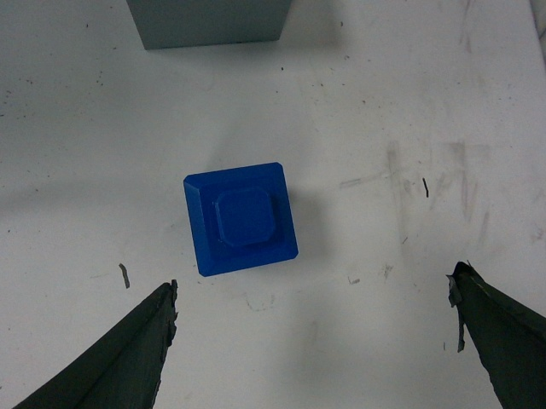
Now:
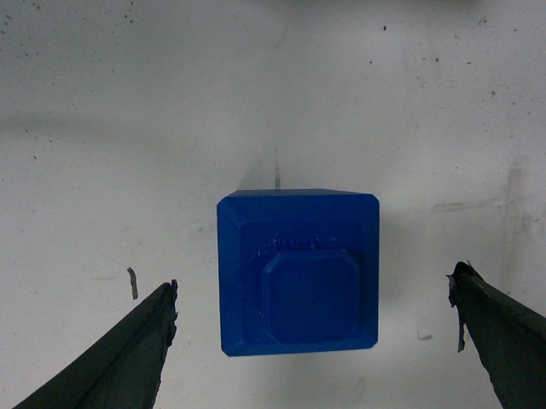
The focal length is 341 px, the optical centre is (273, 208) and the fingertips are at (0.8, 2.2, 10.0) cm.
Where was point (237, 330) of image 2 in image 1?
[207, 254]
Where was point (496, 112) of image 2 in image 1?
[368, 114]
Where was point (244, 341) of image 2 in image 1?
[212, 260]
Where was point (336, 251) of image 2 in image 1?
[254, 187]
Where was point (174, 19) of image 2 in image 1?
[133, 79]
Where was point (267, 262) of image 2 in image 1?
[216, 199]
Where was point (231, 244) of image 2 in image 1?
[196, 203]
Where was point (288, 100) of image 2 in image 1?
[223, 124]
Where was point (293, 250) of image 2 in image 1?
[231, 189]
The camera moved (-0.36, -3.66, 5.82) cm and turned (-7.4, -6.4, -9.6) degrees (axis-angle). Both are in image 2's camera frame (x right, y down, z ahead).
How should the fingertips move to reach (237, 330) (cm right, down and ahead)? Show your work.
Same point in image 1: (207, 254)
Lens distortion: small
Corrected for the turn = (207, 254) rotated by (7.4, 6.4, 9.6) degrees = (243, 201)
Disparity in y = 201 - 330 = -129 px
Pixels from centre = 201 - 208 = -7 px
Depth = (focal length × move down - pixels from centre × move ahead) / disparity = (341 × (-3.66) - (-7) × 5.82) / (-129) = (-1248.06 - (-40.74)) / (-129) = -1207.32 / (-129) = 9.4 cm
Right of the camera = (x - centre x) × depth / focal length = (237 - 273) × 9.4 / 341 = -1.0 cm
Down from the camera = (y - centre y) × depth / focal length = (330 - 208) × 9.4 / 341 = 3.4 cm
Offset = (right, down, depth) - fingertips = (-1.0, 3.4, 9.4) - (0.8, 2.2, 10.0) = (-1.8, 1.2, -0.6) cm
Between the fingers? yes
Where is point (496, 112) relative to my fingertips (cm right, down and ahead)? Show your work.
Same point in image 1: (368, 114)
Lens distortion: small
Corrected for the turn = (368, 114) rotated by (7.4, 6.4, 9.6) degrees = (435, 82)
Disparity in x = 435 - 496 = -61 px
Pixels from centre = 435 - 273 = 162 px
Depth = (focal length × move right - pixels from centre × move ahead) / disparity = (341 × (-0.36) - 162 × 5.82) / (-61) = (-122.76 - 942.84) / (-61) = -1065.6 / (-61) = 17.5 cm
Right of the camera ≈ 11.6 cm
Down from the camera ≈ -5.0 cm
Offset = (right, down, depth) - fingertips = (11.6, -5.0, 17.5) - (0.8, 2.2, 10.0) = (10.8, -7.2, 7.5) cm
Between the fingers? no
